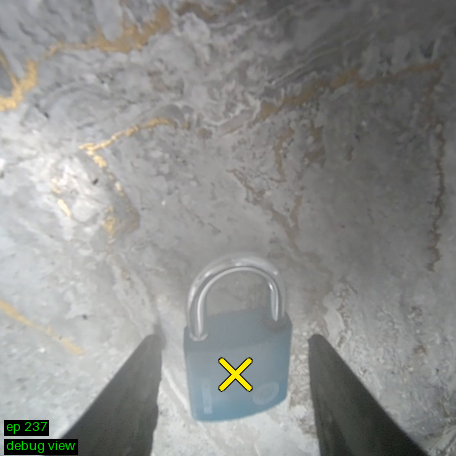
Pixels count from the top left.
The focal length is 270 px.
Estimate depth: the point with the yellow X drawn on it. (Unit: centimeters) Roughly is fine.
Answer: Around 9 centimetres.
